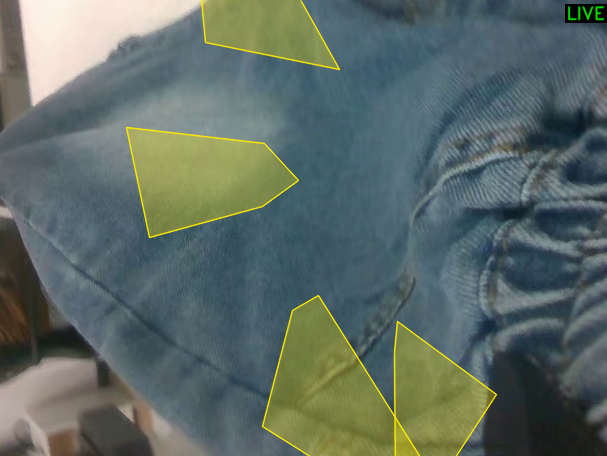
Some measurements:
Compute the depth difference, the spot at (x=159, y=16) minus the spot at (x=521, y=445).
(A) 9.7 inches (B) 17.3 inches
B
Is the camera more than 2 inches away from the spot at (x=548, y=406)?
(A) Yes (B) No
A
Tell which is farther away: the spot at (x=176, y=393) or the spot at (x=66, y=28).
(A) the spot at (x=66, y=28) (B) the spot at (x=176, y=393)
A
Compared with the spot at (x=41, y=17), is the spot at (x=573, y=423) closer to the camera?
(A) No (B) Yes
B
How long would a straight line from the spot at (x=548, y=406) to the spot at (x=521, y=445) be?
0.4 inches
